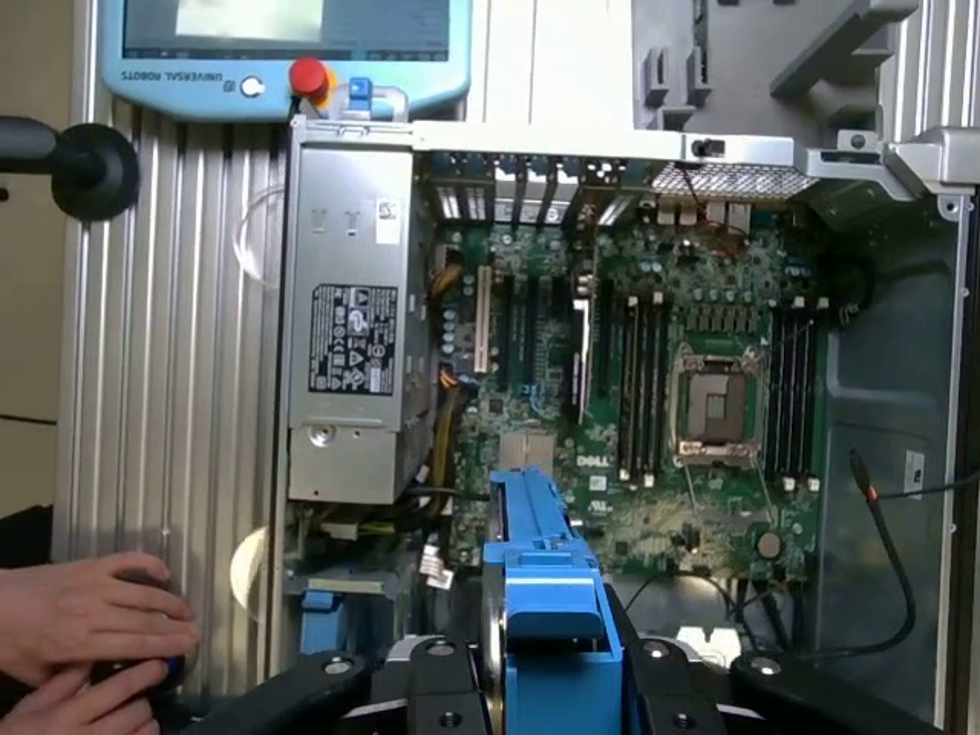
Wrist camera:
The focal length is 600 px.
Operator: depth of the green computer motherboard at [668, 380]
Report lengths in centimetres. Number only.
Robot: 50
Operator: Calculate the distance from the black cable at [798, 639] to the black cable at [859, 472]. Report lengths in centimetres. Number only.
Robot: 23
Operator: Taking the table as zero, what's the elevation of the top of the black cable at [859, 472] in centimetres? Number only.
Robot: 15
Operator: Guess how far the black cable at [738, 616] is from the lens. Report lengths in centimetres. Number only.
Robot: 52
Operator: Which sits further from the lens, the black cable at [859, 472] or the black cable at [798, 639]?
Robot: black cable at [798, 639]
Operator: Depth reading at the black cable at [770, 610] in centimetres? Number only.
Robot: 51
